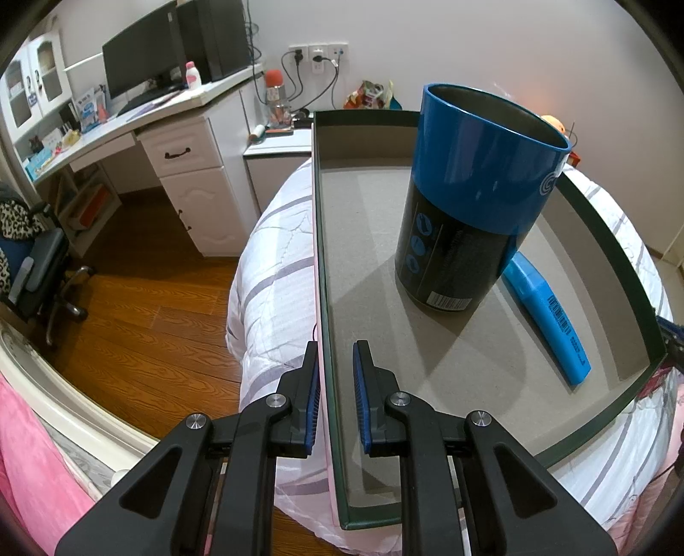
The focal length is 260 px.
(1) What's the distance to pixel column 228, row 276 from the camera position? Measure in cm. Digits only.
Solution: 98.9
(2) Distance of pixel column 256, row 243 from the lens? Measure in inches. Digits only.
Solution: 7.5
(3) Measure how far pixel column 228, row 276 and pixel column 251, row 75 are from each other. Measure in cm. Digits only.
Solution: 80.2
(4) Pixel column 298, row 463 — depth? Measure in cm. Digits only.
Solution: 10.6
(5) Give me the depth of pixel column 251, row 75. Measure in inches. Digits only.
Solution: 28.6
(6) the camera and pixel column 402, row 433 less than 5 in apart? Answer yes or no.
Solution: Yes.
